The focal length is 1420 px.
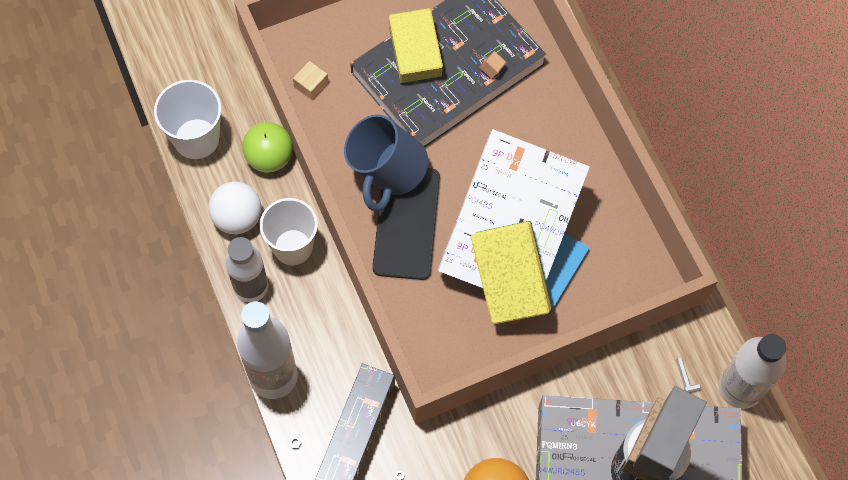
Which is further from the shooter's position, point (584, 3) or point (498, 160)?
point (584, 3)

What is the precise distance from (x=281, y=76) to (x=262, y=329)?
0.480 metres

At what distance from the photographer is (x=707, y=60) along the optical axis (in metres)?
2.309

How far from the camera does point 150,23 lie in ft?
6.346

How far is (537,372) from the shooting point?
1.754m

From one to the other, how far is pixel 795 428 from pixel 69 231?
4.472 feet

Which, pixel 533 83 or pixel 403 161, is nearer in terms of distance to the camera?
pixel 403 161

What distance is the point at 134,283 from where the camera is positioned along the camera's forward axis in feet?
8.507

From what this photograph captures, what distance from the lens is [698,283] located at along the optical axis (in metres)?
1.724

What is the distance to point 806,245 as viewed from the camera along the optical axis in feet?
7.225

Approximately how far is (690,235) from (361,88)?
48.0cm

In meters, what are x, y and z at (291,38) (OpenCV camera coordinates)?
(-0.180, -0.273, 1.925)

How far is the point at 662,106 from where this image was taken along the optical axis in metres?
2.582

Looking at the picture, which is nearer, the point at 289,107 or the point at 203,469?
the point at 289,107

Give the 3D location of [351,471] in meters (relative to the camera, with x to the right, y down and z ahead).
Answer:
(-0.085, 0.271, 1.665)

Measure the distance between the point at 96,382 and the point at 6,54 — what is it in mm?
700

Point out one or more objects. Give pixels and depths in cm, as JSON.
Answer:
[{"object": "cup", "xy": [190, 117], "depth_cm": 187.0}, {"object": "sponge", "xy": [415, 46], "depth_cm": 184.4}]

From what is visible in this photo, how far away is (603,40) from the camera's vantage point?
9.053 feet
